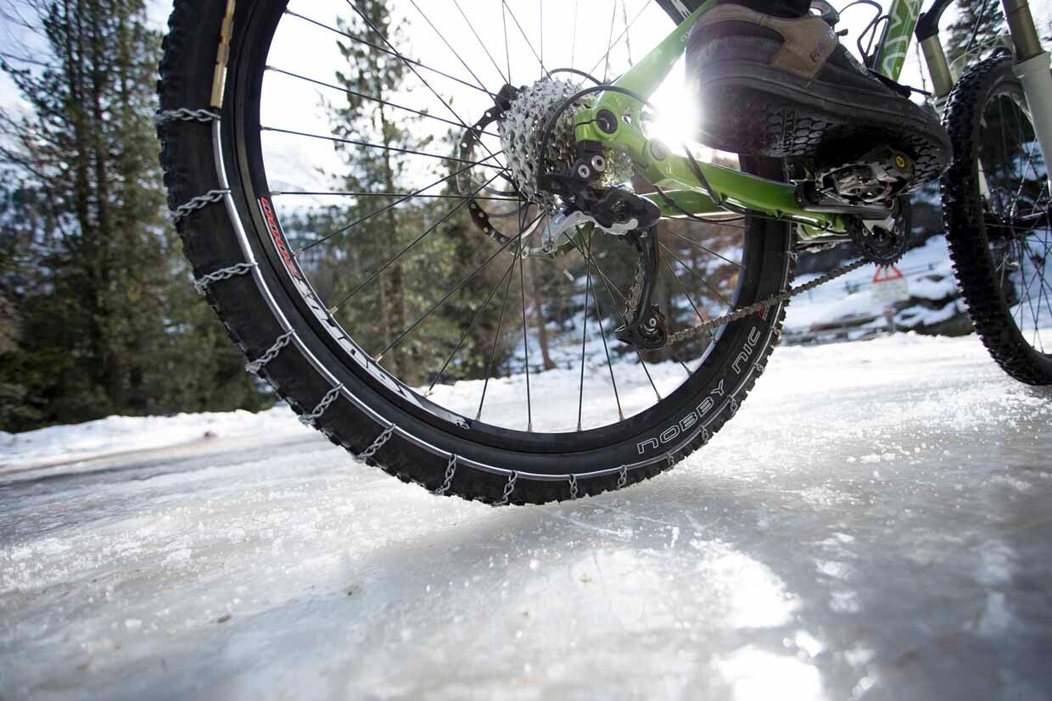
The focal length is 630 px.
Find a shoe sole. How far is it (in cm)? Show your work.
Pixel: (810, 119)
Opposite edges: (701, 97), (949, 146)
Size in the image = √((949 − 701)² + (146 − 97)²) = 253 px
Actual size ≈ 23.9 cm
Distance from the camera = focal length × actual size ÷ size in the image = 630 × 23.9 ÷ 253 = 59.5 cm
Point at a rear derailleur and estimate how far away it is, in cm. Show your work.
Pixel: (621, 225)
Opposite edges: (579, 149), (663, 347)
Size in the image = √((663 − 579)² + (347 − 149)²) = 215 px
Actual size ≈ 19.9 cm
Distance from the camera = focal length × actual size ÷ size in the image = 630 × 19.9 ÷ 215 = 58.3 cm
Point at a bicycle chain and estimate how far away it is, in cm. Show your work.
Pixel: (745, 309)
Opposite edges: (627, 318), (867, 263)
Size in the image = √((867 − 627)² + (318 − 263)²) = 246 px
Actual size ≈ 25.8 cm
Distance from the camera = focal length × actual size ÷ size in the image = 630 × 25.8 ÷ 246 = 66.1 cm
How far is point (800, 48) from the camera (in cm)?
58.0
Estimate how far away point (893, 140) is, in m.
0.629
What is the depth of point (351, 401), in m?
0.495
